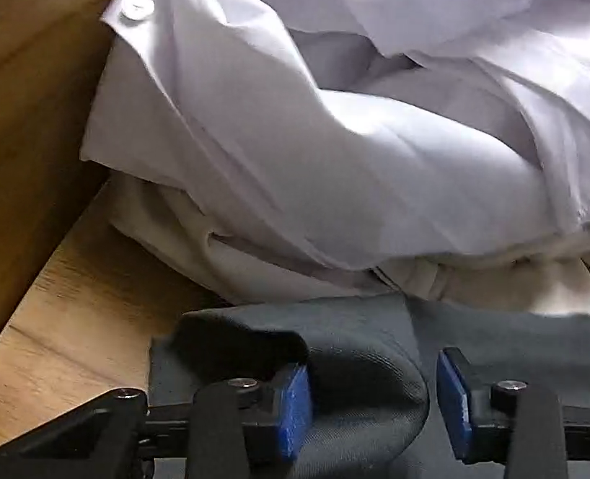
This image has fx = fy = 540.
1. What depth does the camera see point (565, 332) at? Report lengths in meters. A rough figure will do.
Looks like 0.22 m.
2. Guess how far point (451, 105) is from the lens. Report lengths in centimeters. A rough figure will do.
Its depth is about 20 cm.
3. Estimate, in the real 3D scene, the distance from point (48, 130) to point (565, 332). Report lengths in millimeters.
My estimate is 227 mm.
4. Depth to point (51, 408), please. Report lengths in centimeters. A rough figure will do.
Approximately 17 cm.
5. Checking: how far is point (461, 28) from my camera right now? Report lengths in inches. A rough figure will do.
That's 8 in.
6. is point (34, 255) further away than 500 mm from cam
No
